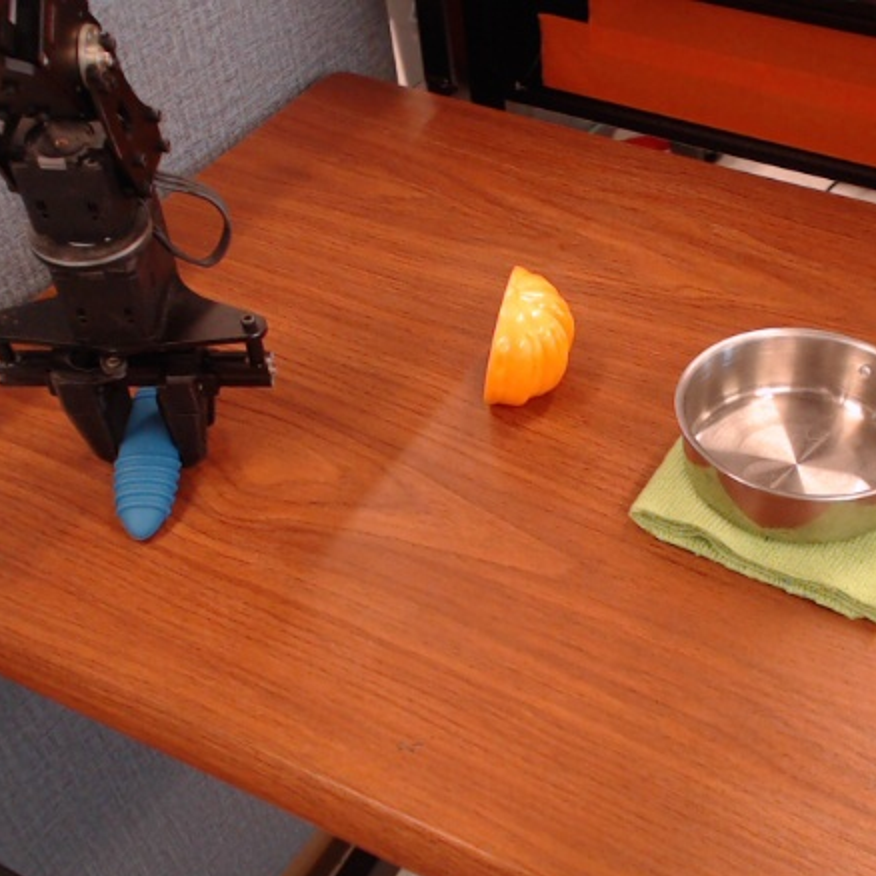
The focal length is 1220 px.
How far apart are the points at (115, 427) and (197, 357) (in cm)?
5.7
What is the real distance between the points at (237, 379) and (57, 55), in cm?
15.1
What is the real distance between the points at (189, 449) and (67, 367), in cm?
5.5
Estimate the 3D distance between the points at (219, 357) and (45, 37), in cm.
15.4
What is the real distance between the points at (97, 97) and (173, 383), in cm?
12.0
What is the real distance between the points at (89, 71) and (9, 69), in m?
0.041
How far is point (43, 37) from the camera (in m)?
0.331
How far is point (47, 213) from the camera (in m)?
0.396
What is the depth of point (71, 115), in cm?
35.9
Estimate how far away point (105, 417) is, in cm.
47.2
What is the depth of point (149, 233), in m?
0.416
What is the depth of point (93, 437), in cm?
47.4
